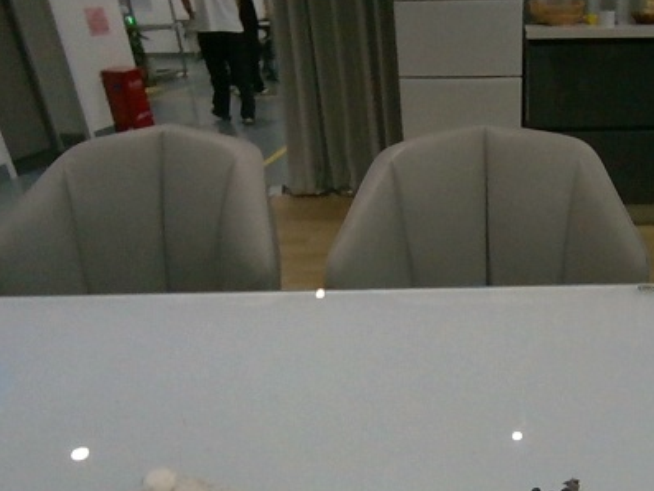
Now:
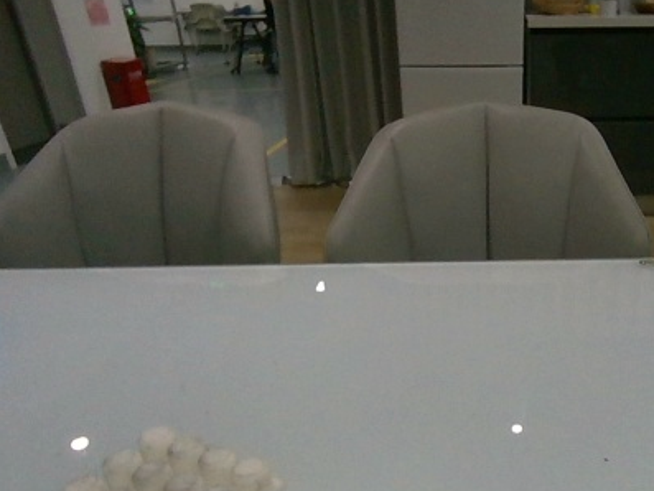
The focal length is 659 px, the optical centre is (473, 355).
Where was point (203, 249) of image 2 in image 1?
[204, 273]
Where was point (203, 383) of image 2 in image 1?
[205, 417]
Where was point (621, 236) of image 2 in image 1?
[620, 260]
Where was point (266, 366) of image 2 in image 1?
[267, 400]
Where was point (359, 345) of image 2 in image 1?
[360, 376]
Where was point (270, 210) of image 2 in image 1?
[271, 234]
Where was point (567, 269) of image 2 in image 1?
[566, 294]
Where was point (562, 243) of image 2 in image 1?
[561, 265]
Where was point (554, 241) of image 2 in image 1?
[553, 263]
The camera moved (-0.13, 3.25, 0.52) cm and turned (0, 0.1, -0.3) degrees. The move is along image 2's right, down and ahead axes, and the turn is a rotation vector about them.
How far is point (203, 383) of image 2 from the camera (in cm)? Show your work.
Same point in image 1: (205, 417)
Lens distortion: small
Without the rotation = (205, 417) rotated by (0, -0.1, 0.3) degrees = (203, 416)
Disparity in y = 416 - 383 = 33 px
Pixels from centre = 416 - 355 = 61 px
Depth = (focal length × move down - pixels from centre × move ahead) / disparity = (659 × 3.25 - 61 × 0.52) / 33 = (2141.75 - 31.72) / 33 = 2110.03 / 33 = 63.9 cm
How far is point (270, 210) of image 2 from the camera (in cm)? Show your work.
Same point in image 1: (271, 234)
Lens distortion: small
Without the rotation = (271, 234) rotated by (0, -0.1, 0.3) degrees = (270, 233)
Disparity in y = 233 - 210 = 23 px
Pixels from centre = 233 - 355 = -122 px
Depth = (focal length × move down - pixels from centre × move ahead) / disparity = (659 × 3.25 - (-122) × 0.52) / 23 = (2141.75 - (-63.44)) / 23 = 2205.19 / 23 = 95.9 cm
